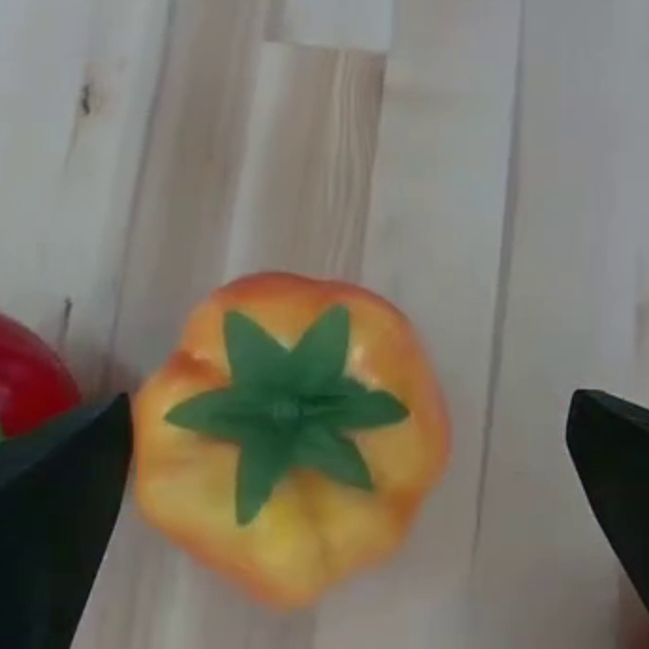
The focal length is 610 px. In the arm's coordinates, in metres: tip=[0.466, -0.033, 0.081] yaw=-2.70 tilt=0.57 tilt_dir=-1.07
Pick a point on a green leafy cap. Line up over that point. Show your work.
Green leafy cap: pixel (290, 405)
Where the gripper would land: (346, 426)
Offset right in the picture ~ -0.011 m
Offset up in the picture ~ 0.004 m
Picture right, in the arm's axes = (cos(yaw), sin(yaw)) = (cos(-2.70), sin(-2.70)) = (-0.904, -0.427)
Picture up, in the arm's axes = (-sin(yaw), cos(yaw)) = (0.427, -0.904)
Move = offset right * picture right + offset up * picture up = -0.011 * (-0.904, -0.427) + 0.004 * (0.427, -0.904) = (0.012, 0.001) m
New position = tip + move = (0.466, -0.033) + (0.012, 0.001) = (0.478, -0.032) m
Length of the move = sqrt(0.012**2 + 0.001**2) = 0.012 m
Lined up to begin with (within 0.02 m)? 0.012 < 0.02, so yes
